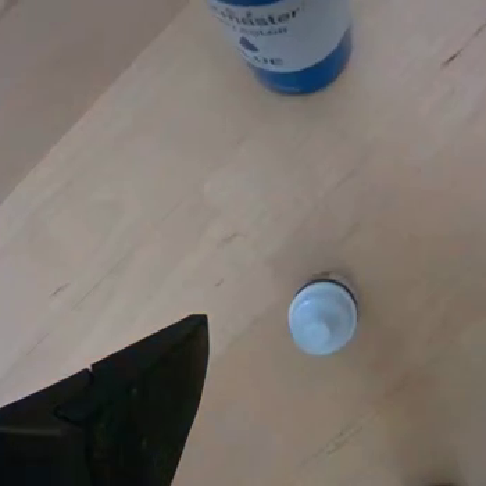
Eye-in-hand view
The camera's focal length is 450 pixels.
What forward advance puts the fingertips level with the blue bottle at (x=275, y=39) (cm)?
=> Approximately 1.9 cm
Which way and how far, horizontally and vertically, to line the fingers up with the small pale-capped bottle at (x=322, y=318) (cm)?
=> Left by 0.4 cm, then up by 0.2 cm
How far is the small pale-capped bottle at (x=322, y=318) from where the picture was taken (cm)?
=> Approximately 11.1 cm
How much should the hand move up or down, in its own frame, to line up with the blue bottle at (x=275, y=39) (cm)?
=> Up by 6.7 cm
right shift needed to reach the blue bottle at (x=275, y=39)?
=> No
